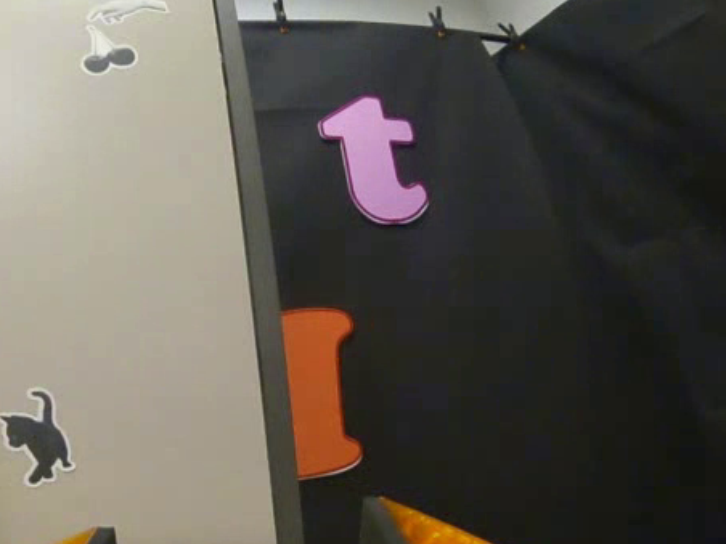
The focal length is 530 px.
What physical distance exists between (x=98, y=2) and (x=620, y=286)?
3.167 feet

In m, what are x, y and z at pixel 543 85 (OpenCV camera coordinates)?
(0.453, -0.490, 1.100)

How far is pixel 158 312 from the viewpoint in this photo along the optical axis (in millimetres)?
291

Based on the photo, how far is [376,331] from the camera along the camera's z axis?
88.9 cm

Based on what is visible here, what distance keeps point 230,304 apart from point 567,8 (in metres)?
1.153

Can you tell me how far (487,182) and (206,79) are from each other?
763 millimetres

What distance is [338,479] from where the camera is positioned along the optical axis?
0.820m

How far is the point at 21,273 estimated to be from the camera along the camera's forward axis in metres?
0.265

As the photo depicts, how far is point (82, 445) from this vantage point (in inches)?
10.01

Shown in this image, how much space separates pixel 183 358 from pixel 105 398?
0.184 feet

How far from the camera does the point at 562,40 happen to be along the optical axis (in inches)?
40.63

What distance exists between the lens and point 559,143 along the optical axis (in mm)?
1049

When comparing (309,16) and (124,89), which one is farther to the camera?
(309,16)

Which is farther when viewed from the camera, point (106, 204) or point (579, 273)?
point (579, 273)

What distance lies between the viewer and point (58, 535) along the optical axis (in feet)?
0.766

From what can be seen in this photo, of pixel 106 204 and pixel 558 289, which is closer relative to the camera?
pixel 106 204

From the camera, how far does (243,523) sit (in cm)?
27.7

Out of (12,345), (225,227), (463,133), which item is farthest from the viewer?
(463,133)

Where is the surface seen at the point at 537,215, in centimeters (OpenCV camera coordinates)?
(36.0, -13.0, 100.3)

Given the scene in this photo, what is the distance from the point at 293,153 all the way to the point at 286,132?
0.052 meters

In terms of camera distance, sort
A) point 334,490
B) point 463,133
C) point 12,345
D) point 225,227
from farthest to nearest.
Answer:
point 463,133, point 334,490, point 225,227, point 12,345

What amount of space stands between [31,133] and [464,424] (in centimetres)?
83.6

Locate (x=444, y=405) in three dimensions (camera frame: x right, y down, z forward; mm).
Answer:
(153, 262, 883)
